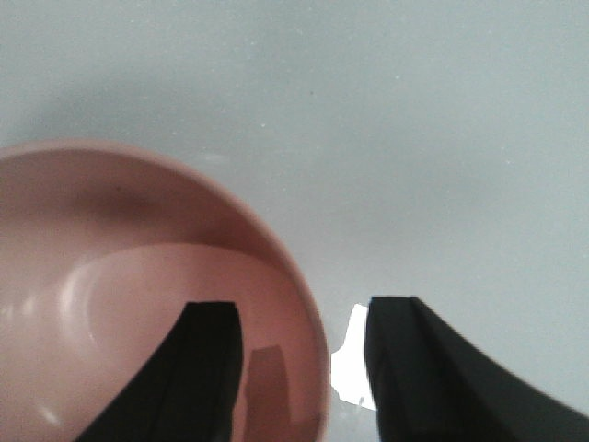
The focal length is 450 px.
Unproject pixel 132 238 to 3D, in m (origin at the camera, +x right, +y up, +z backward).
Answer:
(-0.062, -0.011, -0.176)

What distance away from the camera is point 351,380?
0.19 meters

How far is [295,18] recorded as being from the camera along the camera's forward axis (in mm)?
177

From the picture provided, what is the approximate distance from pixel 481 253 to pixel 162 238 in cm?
12.6

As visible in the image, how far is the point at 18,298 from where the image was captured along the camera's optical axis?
0.548 ft

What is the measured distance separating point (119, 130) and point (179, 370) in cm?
12.7

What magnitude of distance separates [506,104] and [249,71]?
100 mm

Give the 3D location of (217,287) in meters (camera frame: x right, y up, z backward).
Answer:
(-0.029, -0.030, -0.177)

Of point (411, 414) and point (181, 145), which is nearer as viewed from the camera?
point (411, 414)

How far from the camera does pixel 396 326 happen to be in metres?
0.10

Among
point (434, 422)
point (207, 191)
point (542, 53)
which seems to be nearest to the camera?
point (434, 422)

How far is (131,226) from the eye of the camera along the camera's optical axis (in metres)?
0.17

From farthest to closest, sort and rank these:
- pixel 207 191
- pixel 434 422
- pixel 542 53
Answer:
pixel 542 53, pixel 207 191, pixel 434 422

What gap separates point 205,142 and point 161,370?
115 mm

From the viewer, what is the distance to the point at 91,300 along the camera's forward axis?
180 millimetres

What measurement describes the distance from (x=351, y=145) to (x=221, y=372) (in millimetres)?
117

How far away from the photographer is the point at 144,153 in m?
0.13

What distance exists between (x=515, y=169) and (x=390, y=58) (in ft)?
0.21

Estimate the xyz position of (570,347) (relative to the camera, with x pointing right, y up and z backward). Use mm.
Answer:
(111, -55, -183)

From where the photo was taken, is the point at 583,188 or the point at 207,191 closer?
the point at 207,191

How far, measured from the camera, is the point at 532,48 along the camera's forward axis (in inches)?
6.82

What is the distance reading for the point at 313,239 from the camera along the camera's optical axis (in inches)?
7.25
